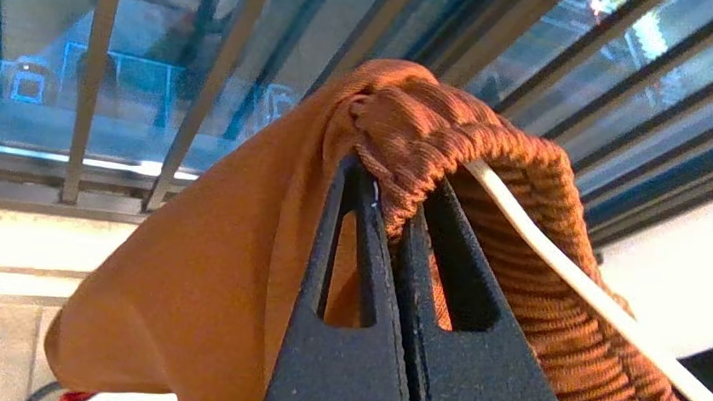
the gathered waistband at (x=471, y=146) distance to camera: 0.129 meters
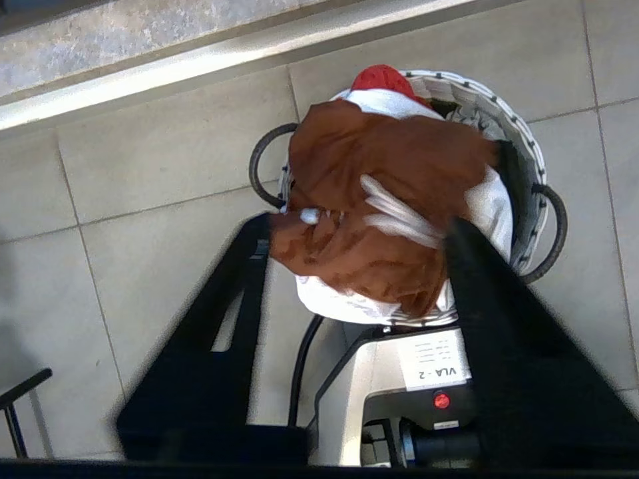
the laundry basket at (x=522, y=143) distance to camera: 0.592 meters
